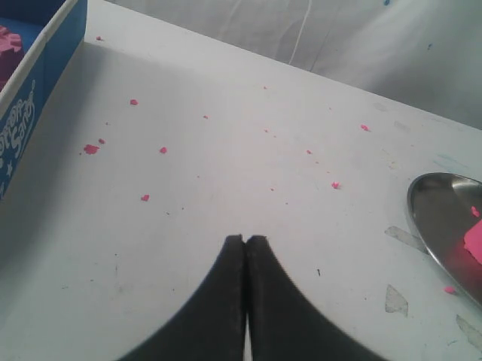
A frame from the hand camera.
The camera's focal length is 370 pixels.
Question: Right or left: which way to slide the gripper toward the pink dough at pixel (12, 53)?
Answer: Left.

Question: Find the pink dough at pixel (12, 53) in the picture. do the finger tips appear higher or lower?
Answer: Lower.

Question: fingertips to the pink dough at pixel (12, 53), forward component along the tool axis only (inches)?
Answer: 12.0 inches.

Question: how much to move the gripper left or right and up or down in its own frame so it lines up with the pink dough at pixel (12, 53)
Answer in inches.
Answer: Left 9.4 inches / up 1.7 inches.

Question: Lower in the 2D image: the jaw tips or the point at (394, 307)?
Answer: The point at (394, 307).

